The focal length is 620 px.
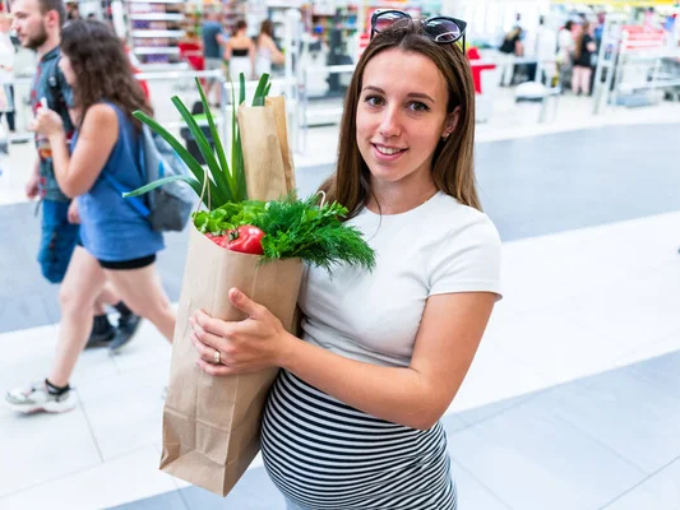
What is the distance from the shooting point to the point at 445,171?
1108 mm

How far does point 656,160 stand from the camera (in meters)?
7.03

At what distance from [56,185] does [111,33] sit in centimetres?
65

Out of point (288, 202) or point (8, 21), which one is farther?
point (8, 21)

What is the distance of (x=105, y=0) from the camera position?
872 cm

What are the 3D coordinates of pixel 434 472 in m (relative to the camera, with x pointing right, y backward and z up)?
(0.18, -1.21, -0.42)

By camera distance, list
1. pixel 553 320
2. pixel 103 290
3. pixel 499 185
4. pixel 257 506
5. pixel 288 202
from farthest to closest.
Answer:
1. pixel 499 185
2. pixel 553 320
3. pixel 103 290
4. pixel 257 506
5. pixel 288 202

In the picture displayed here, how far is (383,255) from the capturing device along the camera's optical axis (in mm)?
1055

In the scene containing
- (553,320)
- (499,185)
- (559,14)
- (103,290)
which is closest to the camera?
(103,290)

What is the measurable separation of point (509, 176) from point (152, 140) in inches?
178

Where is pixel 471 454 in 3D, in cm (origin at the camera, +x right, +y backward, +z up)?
(50, -235, -75)

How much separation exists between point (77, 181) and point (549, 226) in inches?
146

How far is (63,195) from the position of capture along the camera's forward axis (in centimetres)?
247

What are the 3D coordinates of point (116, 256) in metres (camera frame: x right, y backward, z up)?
(-0.80, -2.23, -0.01)

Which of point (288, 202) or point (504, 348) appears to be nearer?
point (288, 202)

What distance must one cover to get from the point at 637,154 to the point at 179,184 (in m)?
6.41

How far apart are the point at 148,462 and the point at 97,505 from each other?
236 mm

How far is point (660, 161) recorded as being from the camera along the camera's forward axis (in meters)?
6.97

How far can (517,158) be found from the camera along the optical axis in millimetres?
6830

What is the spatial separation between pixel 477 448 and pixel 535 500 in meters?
0.30

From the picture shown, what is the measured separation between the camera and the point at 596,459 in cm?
234

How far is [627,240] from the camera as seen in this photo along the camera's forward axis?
182 inches

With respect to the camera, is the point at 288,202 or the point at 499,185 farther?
the point at 499,185
